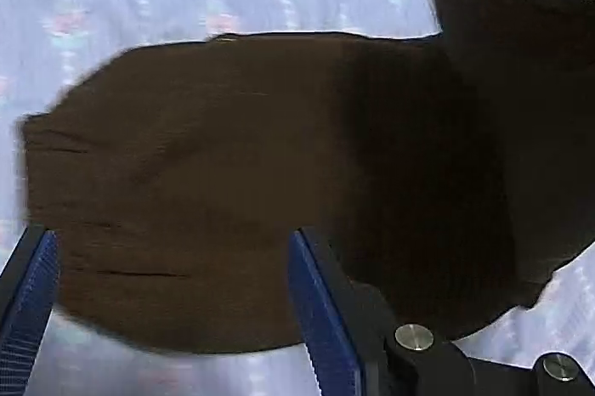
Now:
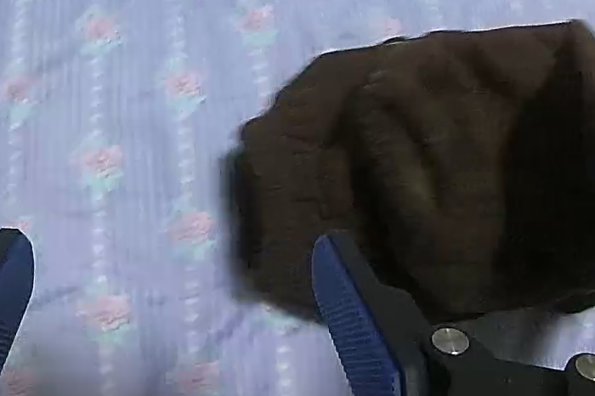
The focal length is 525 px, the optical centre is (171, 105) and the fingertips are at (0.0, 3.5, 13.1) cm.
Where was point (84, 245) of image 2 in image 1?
out of view
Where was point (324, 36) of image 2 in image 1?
[144, 34]
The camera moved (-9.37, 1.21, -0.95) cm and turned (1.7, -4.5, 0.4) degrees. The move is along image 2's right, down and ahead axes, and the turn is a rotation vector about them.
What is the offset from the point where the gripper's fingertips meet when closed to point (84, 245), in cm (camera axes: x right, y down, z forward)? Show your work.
In image 1: out of view, so can't triangulate
Depth by eye ≈ 28.1 cm
Right of the camera ≈ -4.8 cm
Down from the camera ≈ 7.8 cm
Offset = (right, down, depth) - fingertips = (-4.8, 7.8, 28.1) - (0.0, 3.5, 13.1) = (-4.8, 4.3, 15.0) cm
Between the fingers? no
